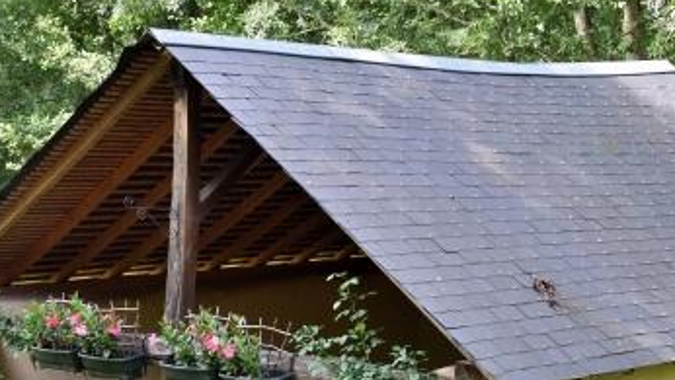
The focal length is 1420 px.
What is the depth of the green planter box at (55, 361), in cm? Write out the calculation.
Edge pixels: (30, 356), (79, 362)
Physical span ~ 33.8 cm
Apparent span = sqrt((79 - 30)**2 + (362 - 356)**2) = 49 px
Distance from the camera = focal length * physical span / apparent span = 1420 * 33.8 / 49 = 979.5 cm
